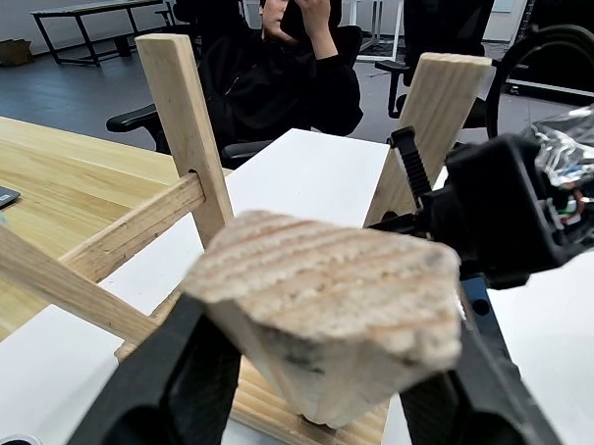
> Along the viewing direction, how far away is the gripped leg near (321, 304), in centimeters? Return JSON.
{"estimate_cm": 5.6}
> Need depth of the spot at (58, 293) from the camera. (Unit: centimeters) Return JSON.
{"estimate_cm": 14.2}
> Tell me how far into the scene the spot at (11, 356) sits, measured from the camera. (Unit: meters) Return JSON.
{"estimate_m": 0.280}
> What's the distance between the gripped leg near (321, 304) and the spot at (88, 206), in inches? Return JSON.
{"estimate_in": 22.0}
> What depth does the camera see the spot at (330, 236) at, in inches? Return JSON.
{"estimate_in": 2.7}
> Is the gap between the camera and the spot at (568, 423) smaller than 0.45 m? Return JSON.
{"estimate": true}
